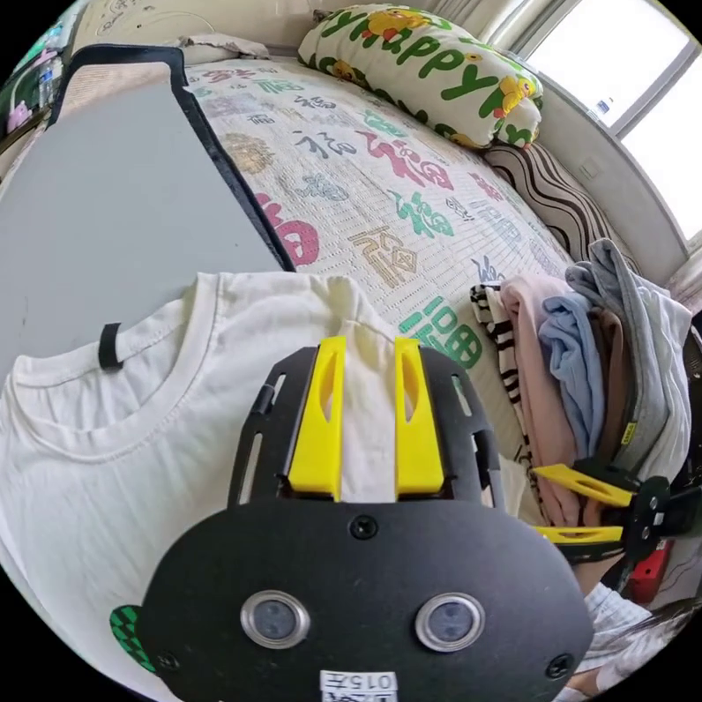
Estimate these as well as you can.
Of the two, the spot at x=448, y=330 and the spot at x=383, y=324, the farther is the spot at x=448, y=330.
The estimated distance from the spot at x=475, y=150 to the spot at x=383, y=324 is 43.0 inches.
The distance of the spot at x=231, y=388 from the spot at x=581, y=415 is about 15.0 inches.
